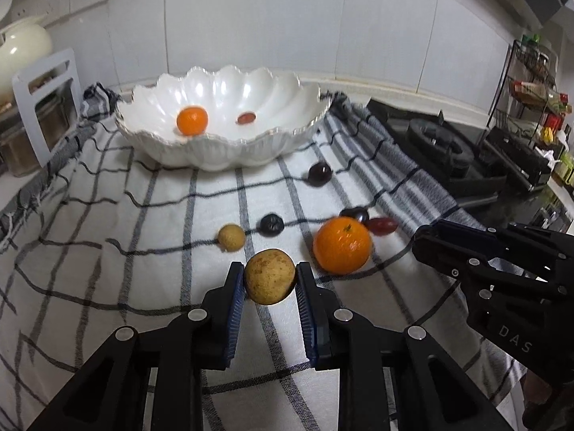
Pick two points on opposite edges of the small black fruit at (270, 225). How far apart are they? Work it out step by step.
Real size ≈ 2.3 cm
Endpoints: (259, 233), (281, 218)
Size in the image = √((281 − 259)² + (233 − 218)²) = 27 px
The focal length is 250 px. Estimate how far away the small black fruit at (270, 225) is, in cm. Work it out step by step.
Distance from the camera = focal length × real size / size in the image = 250 × 2.3 / 27 = 21.3 cm
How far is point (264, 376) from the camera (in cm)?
13.0
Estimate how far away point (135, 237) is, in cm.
20.1
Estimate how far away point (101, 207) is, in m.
0.224
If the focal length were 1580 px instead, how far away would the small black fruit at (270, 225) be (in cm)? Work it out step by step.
Distance from the camera = focal length × real size / size in the image = 1580 × 2.3 / 27 = 134.6 cm
